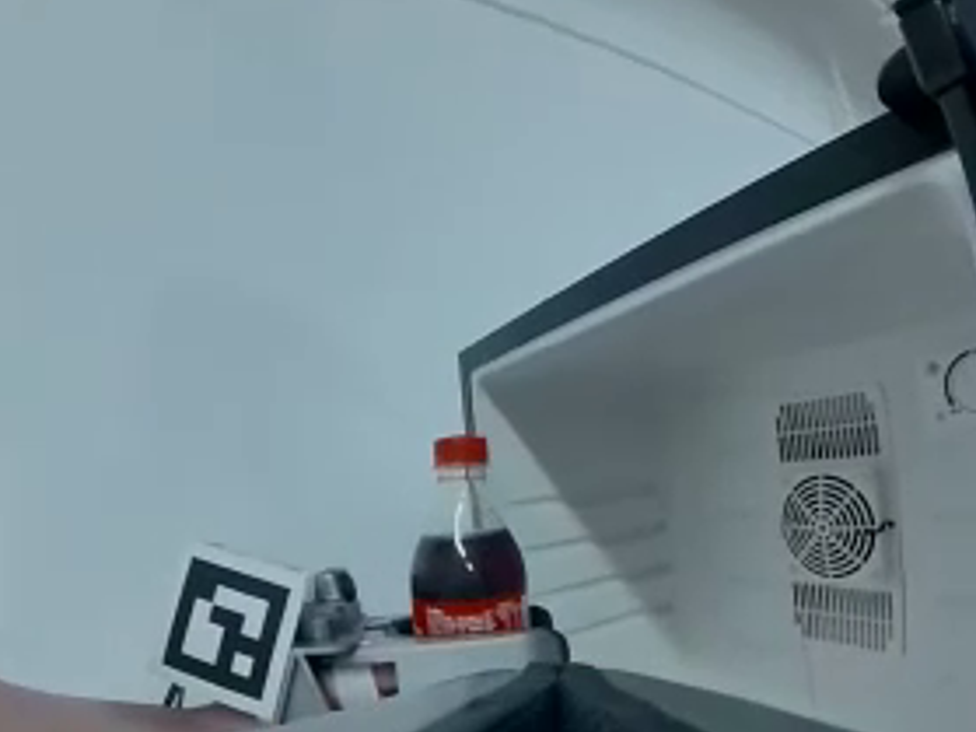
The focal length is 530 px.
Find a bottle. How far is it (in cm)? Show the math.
Position in the image: (460, 569)
Edges: (421, 537), (512, 537)
Apparent span = 512 - 421 = 91 px
True span ≈ 4.7 cm
Depth = focal length × true span / apparent span = 530 × 4.7 / 91 = 27.4 cm
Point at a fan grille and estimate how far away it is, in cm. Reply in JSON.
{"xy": [834, 523], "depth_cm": 36.4}
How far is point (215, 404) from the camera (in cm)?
67.0
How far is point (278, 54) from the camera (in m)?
0.752
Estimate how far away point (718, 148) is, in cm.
134.4
